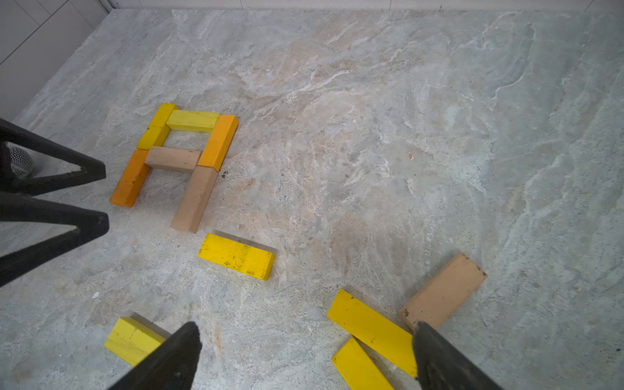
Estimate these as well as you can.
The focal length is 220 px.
end effector move to the yellow bar at 133,340 (L/R, U/D, F/B): 19.0 cm left; 14.5 cm down; 9.2 cm forward.
fingertips → the yellow block at 375,331: 15.2 cm.
remaining TCP advance to the orange block at 135,174: 26.1 cm.
